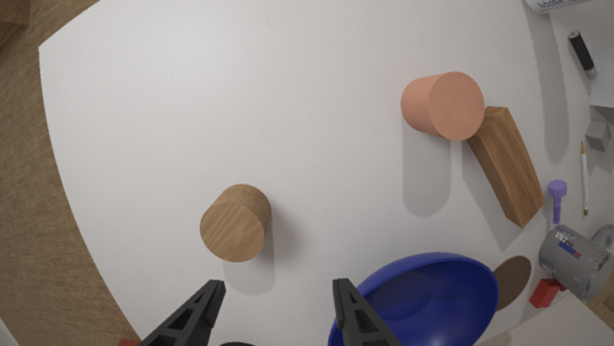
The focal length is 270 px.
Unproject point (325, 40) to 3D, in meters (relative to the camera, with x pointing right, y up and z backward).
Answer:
(0.017, 0.117, -0.218)

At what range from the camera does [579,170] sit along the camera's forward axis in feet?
0.822

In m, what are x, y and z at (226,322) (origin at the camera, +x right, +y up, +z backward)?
(-0.102, -0.190, -0.295)

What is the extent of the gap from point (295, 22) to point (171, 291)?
0.331m

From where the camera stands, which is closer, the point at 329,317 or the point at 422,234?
the point at 422,234

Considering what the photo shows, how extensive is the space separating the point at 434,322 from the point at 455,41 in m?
0.328

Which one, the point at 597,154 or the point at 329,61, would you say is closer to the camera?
the point at 329,61

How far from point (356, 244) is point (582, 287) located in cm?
31.0

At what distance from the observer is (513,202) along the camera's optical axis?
22.4 centimetres

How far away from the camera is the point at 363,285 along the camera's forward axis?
21.8 cm

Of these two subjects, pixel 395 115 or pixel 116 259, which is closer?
pixel 395 115

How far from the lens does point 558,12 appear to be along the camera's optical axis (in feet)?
0.644

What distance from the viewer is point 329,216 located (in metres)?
0.259

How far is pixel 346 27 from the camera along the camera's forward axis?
0.705ft

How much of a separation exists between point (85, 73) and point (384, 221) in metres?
0.369

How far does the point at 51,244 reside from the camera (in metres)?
1.045

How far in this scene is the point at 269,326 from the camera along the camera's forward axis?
29.6 centimetres
